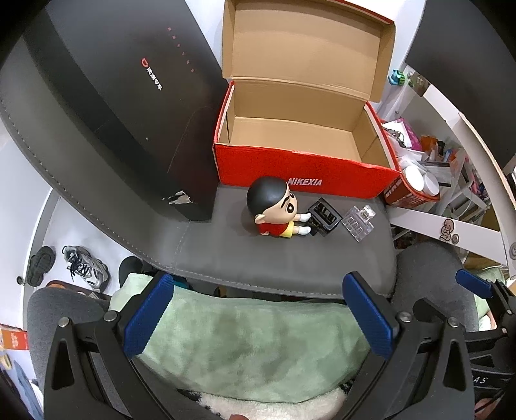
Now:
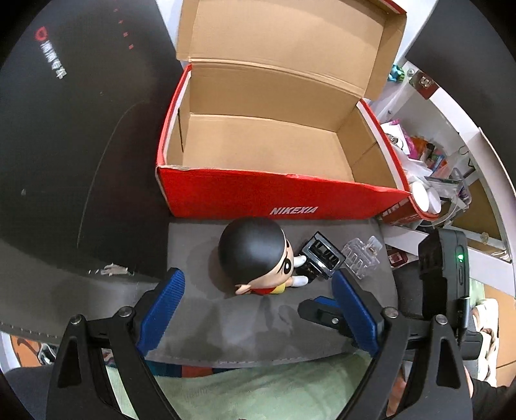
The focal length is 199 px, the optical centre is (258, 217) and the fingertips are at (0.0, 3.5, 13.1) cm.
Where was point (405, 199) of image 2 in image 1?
[399, 179]
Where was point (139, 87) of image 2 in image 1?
[201, 97]
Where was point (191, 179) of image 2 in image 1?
[233, 153]
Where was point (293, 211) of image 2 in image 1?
[304, 182]
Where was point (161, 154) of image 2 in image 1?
[216, 136]
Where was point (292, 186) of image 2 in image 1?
[297, 160]
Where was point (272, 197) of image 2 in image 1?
[287, 170]
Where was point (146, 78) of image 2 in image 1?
[204, 91]
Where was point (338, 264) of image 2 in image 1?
[335, 222]
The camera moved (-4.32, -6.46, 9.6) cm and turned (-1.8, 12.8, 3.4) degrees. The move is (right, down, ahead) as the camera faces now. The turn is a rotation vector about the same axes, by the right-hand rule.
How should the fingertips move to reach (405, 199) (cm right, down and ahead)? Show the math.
In image 1: (399, 179)
Lens distortion: large, but it has little effect on this depth
With the camera's turn undone = (399, 179) rotated by (1.8, -12.8, -3.4) degrees = (339, 171)
Parallax in x = 339 - 405 = -66 px
Pixels from centre = 339 - 258 = 81 px
Depth = (focal length · move right - pixels from centre · move ahead) / parallax = (199 · (-4.32) - 81 · 9.6) / (-66) = (-859.68 - 777.6) / (-66) = -1637.28 / (-66) = 24.8 cm
Right of the camera ≈ 23.0 cm
Down from the camera ≈ -2.9 cm
Offset = (right, down, depth) - fingertips = (23.0, -2.9, 24.8) - (0.0, 3.5, 13.1) = (23.0, -6.4, 11.7) cm
Between the fingers? no
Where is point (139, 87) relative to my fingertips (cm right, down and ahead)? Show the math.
In image 1: (201, 97)
Lens distortion: too large to triangulate
Estimated depth ≈ 14.3 cm
Right of the camera ≈ -12.3 cm
Down from the camera ≈ -13.4 cm
Offset = (right, down, depth) - fingertips = (-12.3, -13.4, 14.3) - (0.0, 3.5, 13.1) = (-12.3, -16.9, 1.2) cm
Between the fingers? no
